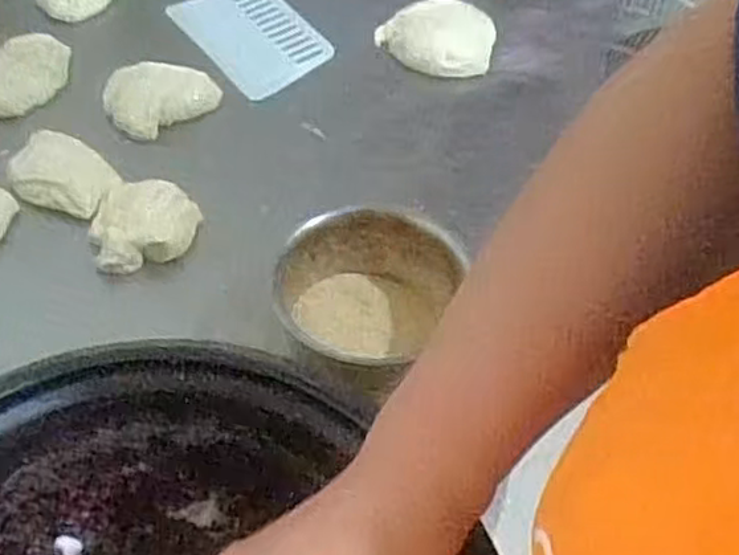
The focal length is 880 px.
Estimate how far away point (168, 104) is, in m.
0.705
